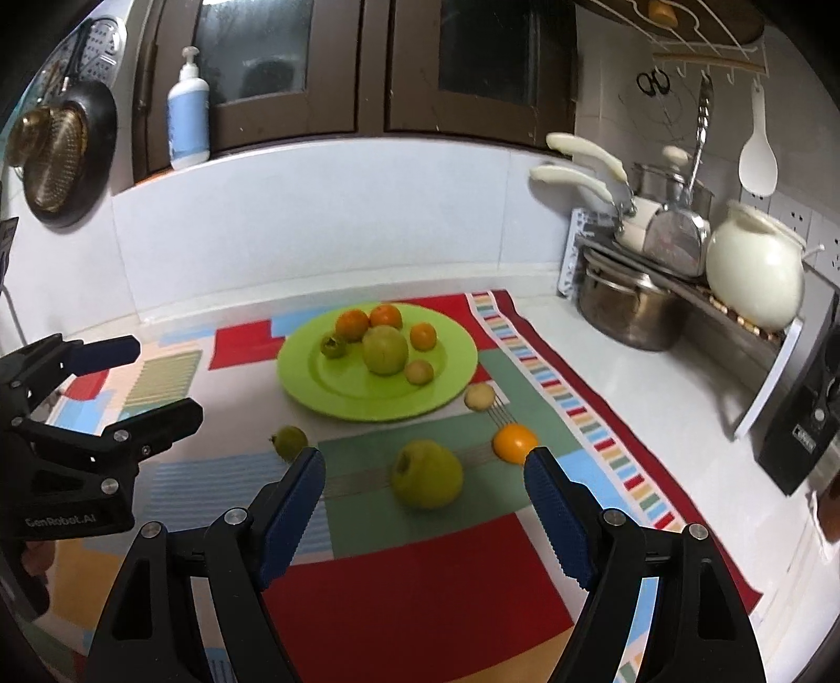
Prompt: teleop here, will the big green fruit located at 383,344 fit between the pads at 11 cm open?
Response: yes

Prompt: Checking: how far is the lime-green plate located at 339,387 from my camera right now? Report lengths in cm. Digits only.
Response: 31.9

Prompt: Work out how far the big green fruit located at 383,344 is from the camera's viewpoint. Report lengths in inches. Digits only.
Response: 12.5

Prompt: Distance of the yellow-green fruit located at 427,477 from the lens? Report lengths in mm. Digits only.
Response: 198

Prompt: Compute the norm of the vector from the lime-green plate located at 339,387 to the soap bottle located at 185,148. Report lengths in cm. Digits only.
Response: 38.1

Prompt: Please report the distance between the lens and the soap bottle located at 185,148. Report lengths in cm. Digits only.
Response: 26.1

